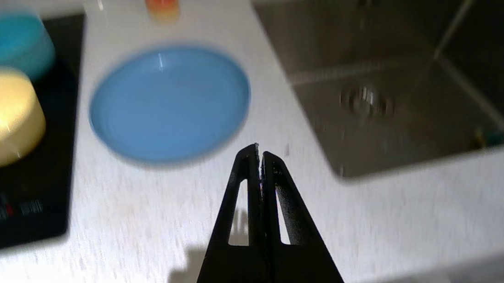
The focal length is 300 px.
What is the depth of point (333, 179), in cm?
33.2
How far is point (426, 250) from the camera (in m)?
0.285
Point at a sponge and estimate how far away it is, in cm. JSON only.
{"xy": [491, 136], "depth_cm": 62.3}
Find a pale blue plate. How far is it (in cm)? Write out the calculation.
Location: (169, 103)
Edges: (90, 104), (249, 104)
Size in pixels = 249 − 90 = 159 px
Physical size ≈ 20.0 cm
Distance from the camera = focal length × physical size ÷ size in pixels = 300 × 20.0 ÷ 159 = 37.7 cm
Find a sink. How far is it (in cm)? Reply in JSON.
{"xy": [392, 92], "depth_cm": 70.5}
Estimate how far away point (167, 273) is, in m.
0.286
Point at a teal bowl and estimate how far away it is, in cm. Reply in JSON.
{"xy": [3, 44], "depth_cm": 44.6}
